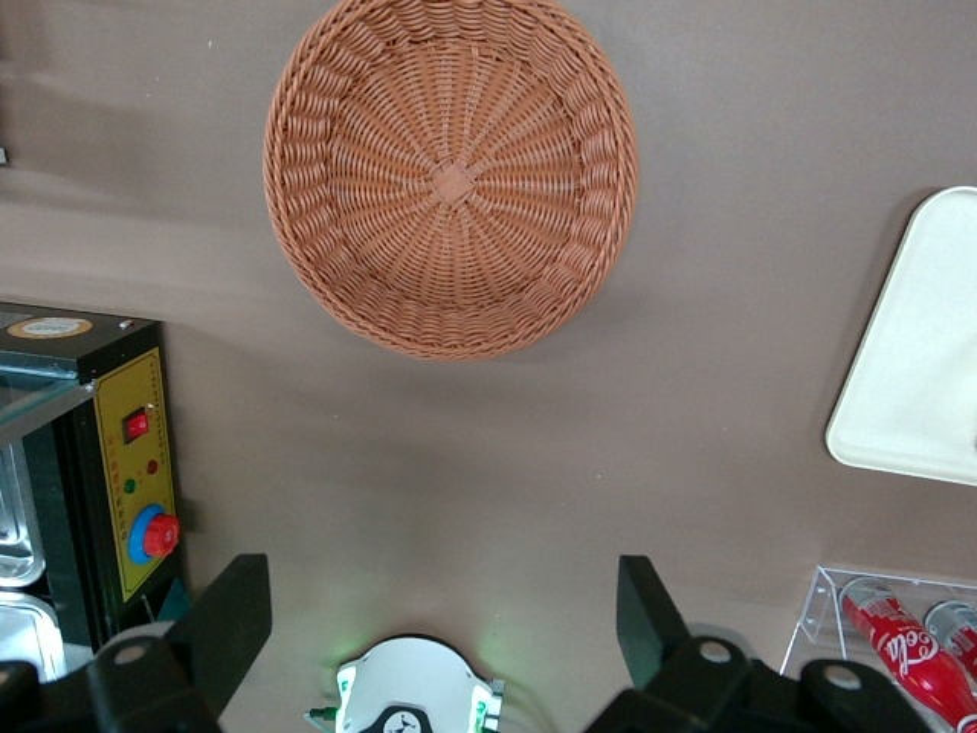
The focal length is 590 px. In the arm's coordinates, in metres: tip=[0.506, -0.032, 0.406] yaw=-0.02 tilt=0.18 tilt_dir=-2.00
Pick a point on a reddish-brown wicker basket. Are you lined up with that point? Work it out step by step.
Reddish-brown wicker basket: pixel (452, 167)
Where the gripper would land: (506, 291)
Error right in the image ≈ -0.044 m
Error up in the image ≈ 0.107 m
Image right, in the arm's axes = (cos(yaw), sin(yaw)) = (cos(-0.02), sin(-0.02)) = (1.000, -0.020)
Image up, in the arm's axes = (-sin(yaw), cos(yaw)) = (0.020, 1.000)
Move = error right × image right + error up × image up = -0.044 × (1.000, -0.020) + 0.107 × (0.020, 1.000) = (-0.042, 0.108) m
Target = tip + move = (0.506, -0.032) + (-0.042, 0.108) = (0.464, 0.076) m
Distance to move = √((-0.042)² + 0.108²) = 0.116 m
Lined up (within 0.02 m)? 0.116 ≥ 0.02, so no
